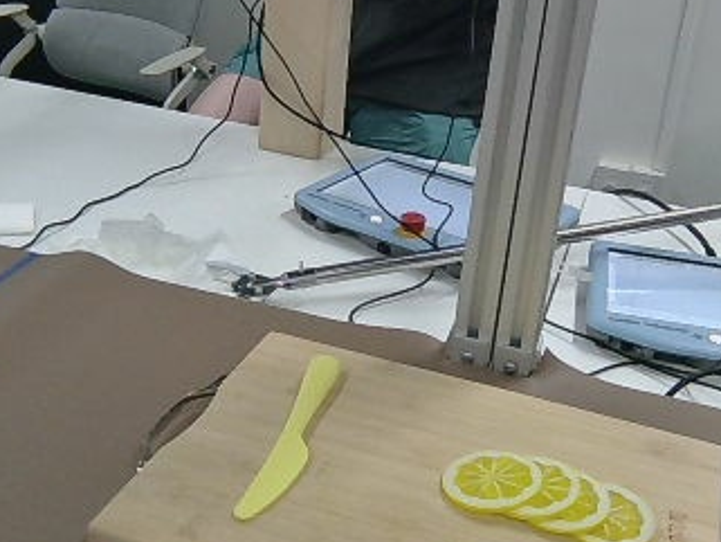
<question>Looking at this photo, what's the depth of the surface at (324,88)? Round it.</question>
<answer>142 centimeters</answer>
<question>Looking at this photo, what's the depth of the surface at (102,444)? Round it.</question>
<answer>67 centimeters</answer>
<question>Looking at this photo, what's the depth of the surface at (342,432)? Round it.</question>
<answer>66 centimeters</answer>
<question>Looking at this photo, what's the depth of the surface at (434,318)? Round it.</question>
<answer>106 centimeters</answer>
